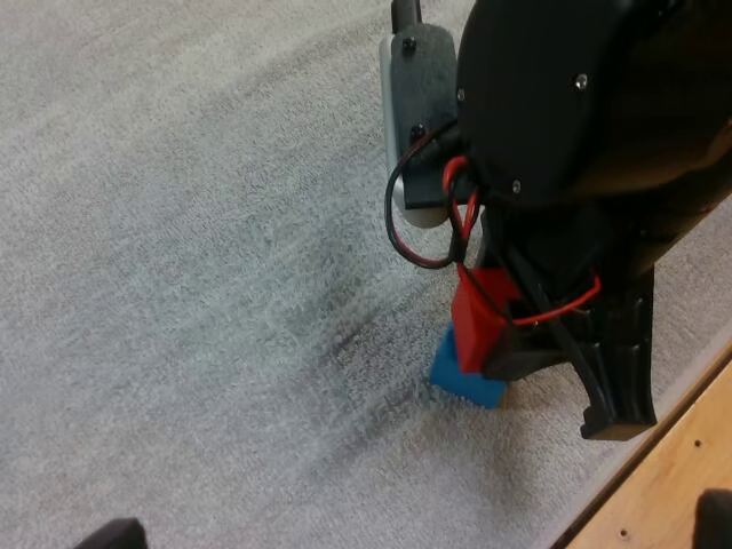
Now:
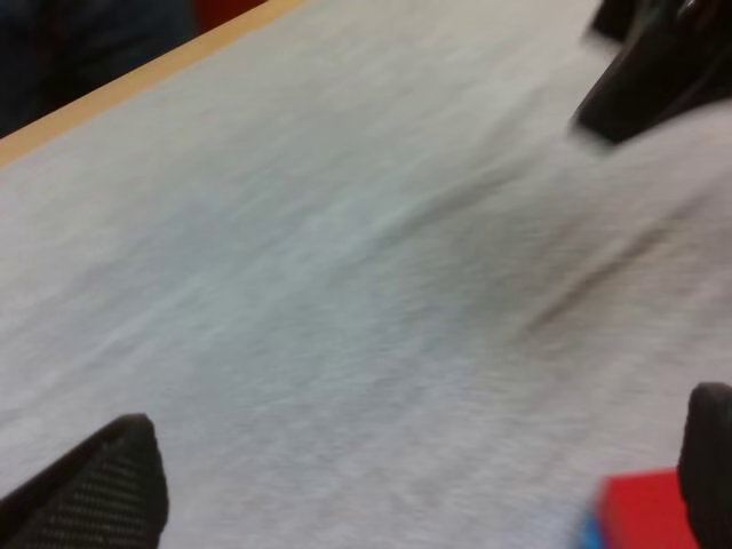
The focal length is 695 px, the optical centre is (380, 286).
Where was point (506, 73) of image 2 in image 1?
out of view
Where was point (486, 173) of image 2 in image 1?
out of view
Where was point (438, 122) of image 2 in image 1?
out of view
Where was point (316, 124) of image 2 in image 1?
out of view
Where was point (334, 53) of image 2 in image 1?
out of view
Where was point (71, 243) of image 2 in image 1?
out of view
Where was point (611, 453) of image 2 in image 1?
hidden
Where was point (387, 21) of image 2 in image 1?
out of view
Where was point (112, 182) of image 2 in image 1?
out of view
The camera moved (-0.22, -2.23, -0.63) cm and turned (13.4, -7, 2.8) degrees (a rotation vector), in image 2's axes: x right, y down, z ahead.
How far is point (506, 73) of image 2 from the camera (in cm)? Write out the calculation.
Match in image 1: out of view, so can't triangulate
Depth ≈ 53.9 cm
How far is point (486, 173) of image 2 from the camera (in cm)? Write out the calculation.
Match in image 1: out of view, so can't triangulate
Depth ≈ 47.4 cm
